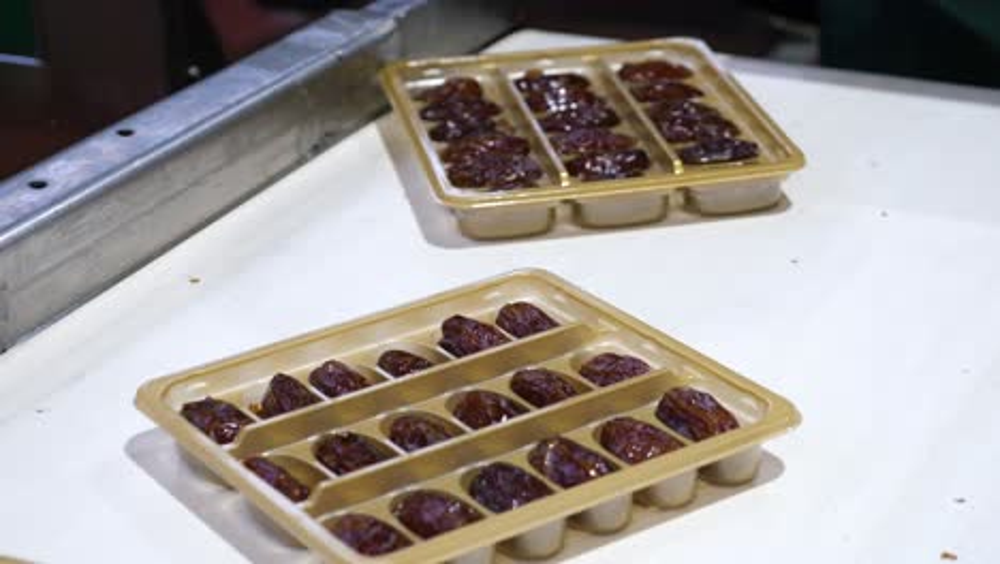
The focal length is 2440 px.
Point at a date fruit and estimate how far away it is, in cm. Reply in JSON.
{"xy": [432, 513], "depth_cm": 92.2}
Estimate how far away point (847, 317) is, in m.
1.10
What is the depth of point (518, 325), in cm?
103.9
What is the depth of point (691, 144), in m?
1.21
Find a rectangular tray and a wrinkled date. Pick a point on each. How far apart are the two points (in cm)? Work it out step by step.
Rectangular tray: at (635, 120), depth ~ 124.6 cm
Wrinkled date: at (496, 171), depth ~ 116.8 cm
Difference across the image ~ 7.7 cm
Depth difference = 124.6 - 116.8 = 7.8 cm
Distance = sqrt(difference across the image**2 + depth difference**2) = sqrt(7.7**2 + 7.8**2) = 11.0 cm
